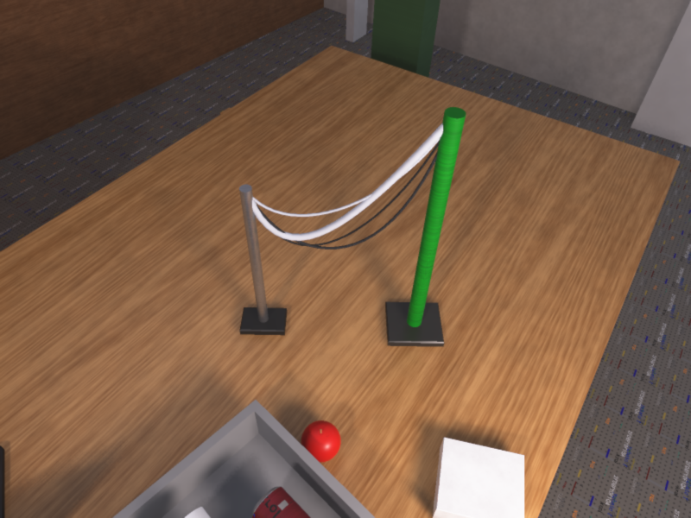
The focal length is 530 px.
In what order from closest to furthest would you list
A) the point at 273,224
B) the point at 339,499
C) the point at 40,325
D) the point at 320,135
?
the point at 339,499 < the point at 273,224 < the point at 40,325 < the point at 320,135

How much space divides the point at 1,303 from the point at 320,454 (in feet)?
2.248

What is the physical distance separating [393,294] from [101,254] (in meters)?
0.607

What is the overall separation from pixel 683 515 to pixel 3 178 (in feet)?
8.955

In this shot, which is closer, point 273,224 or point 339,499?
point 339,499

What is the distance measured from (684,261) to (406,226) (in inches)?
57.77

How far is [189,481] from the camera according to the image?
75.8 centimetres

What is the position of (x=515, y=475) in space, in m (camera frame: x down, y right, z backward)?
(0.312, 0.245, -0.772)

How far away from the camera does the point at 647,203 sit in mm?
1268

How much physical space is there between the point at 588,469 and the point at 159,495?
1238 millimetres

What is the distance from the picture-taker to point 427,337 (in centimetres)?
96.6

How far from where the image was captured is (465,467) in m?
0.778

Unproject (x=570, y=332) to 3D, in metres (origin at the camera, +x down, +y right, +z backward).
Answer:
(0.138, 0.421, -0.999)

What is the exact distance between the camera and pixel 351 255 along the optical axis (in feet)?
3.681

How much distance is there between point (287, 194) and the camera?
1254mm

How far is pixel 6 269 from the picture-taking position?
1.070m

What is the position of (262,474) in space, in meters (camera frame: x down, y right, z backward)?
(0.322, -0.125, -0.800)

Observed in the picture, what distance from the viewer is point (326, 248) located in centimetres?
84.9

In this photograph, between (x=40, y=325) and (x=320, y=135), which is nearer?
(x=40, y=325)

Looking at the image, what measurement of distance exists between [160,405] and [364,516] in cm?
38.7

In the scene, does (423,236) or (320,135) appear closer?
(423,236)

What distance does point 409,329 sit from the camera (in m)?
0.977

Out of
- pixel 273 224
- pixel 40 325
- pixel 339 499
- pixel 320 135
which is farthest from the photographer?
pixel 320 135
